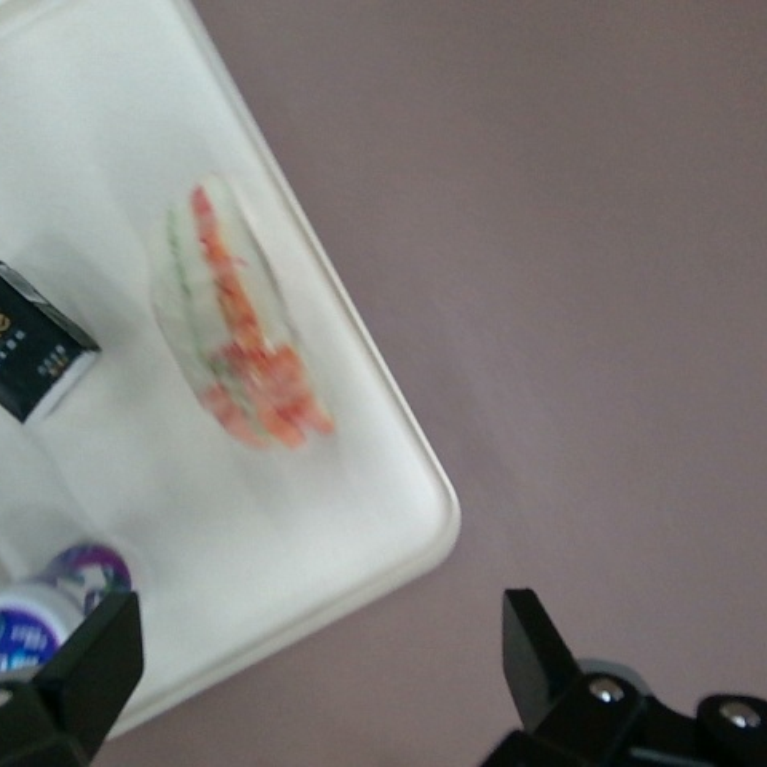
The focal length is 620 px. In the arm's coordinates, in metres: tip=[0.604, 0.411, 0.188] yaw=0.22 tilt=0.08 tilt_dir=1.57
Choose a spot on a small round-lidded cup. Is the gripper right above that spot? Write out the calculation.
Small round-lidded cup: at (34, 623)
Where the gripper would land: (345, 460)
Gap right in the image ~ -0.136 m
Gap up in the image ~ -0.055 m
Image right, in the arm's axes = (cos(yaw), sin(yaw)) = (cos(0.22), sin(0.22)) = (0.976, 0.218)
Image up, in the arm's axes = (-sin(yaw), cos(yaw)) = (-0.218, 0.976)
Move = gap right * image right + gap up * image up = -0.136 * (0.976, 0.218) + (-0.055) * (-0.218, 0.976) = (-0.121, -0.083) m
New position = tip + move = (0.604, 0.411) + (-0.121, -0.083) = (0.483, 0.328) m
Length of the move = sqrt((-0.121)**2 + (-0.083)**2) = 0.147 m
Lined up (within 0.02 m)? 0.147 >= 0.02, so no
